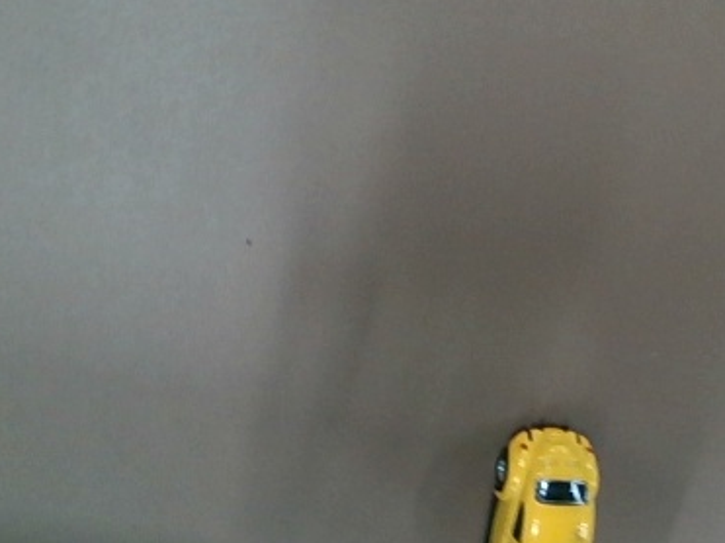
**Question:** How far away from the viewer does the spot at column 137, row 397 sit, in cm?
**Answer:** Seen from the camera, the spot at column 137, row 397 lies at a depth of 33.1 cm.

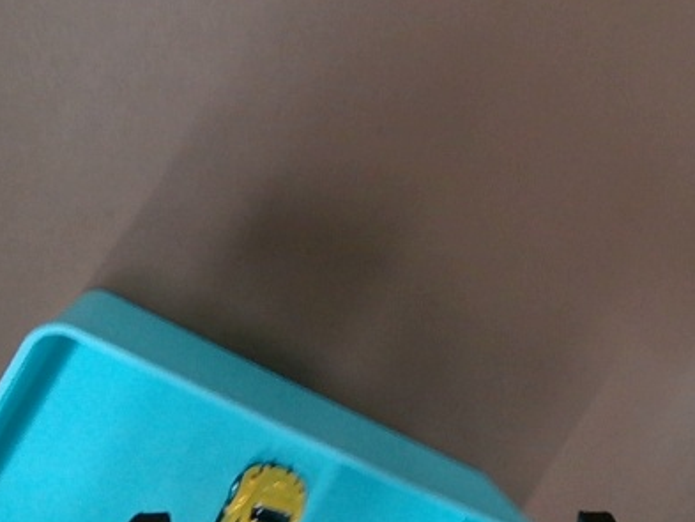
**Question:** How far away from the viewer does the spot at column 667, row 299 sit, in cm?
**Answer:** Seen from the camera, the spot at column 667, row 299 lies at a depth of 48.7 cm.

